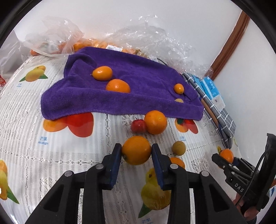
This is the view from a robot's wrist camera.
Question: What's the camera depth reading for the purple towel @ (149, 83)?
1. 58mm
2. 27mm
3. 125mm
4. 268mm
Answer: 4

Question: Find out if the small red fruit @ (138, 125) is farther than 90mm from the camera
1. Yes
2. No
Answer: 1

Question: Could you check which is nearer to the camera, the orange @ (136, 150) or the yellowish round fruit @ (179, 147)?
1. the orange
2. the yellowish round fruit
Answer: 1

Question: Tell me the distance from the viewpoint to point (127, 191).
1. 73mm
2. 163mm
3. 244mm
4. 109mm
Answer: 4

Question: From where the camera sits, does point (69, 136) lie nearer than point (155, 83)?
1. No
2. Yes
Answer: 2

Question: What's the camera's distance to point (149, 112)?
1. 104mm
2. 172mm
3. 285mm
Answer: 2

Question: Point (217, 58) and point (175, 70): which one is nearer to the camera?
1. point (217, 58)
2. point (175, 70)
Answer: 2

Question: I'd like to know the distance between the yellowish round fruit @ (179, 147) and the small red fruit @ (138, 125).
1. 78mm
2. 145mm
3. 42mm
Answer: 1

